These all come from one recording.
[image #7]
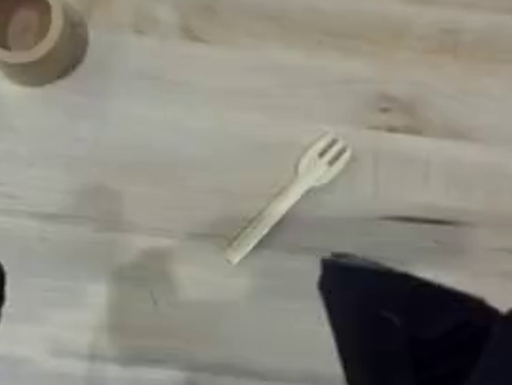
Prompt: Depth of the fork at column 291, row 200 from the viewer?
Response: The depth is 48.0cm.

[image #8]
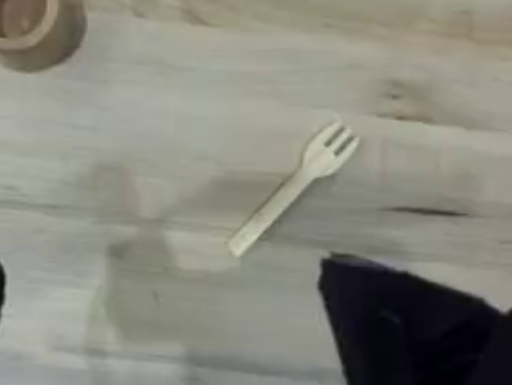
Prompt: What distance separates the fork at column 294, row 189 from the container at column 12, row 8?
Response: roughly 21.3cm

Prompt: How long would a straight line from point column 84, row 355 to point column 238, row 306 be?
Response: That's roughly 10.8cm.

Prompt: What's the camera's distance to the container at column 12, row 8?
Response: It's roughly 42.2cm from the lens.

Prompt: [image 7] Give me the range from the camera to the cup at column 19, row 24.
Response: 44.1cm.

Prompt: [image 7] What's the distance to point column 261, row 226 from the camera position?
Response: Around 47.7cm.

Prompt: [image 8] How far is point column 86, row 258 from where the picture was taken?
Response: Approximately 45.0cm.

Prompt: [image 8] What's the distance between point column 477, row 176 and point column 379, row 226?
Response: It comes to 7.2cm.

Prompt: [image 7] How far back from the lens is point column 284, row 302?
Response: About 47.8cm.

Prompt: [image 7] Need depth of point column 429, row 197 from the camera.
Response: Somewhere near 49.8cm.

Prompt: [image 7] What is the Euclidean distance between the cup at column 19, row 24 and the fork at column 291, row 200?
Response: ~21.4cm

